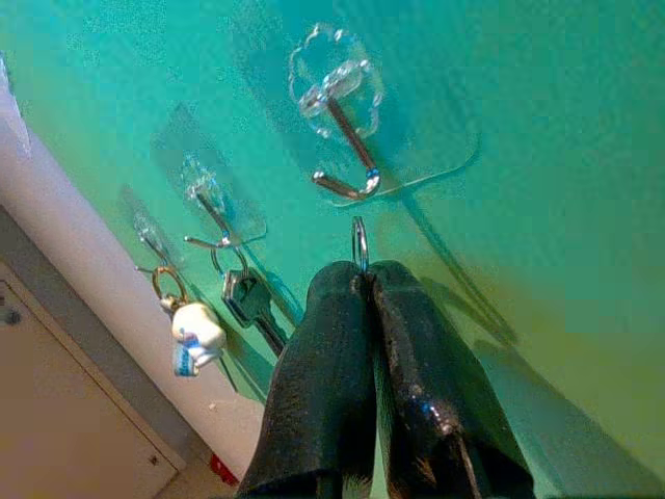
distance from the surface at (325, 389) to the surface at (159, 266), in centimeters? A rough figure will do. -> 23 cm.
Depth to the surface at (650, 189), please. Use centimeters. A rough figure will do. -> 6 cm.
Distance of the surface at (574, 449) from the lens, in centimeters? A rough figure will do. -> 11 cm.
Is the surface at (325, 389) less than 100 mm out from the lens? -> Yes.
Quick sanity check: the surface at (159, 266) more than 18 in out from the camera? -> No.
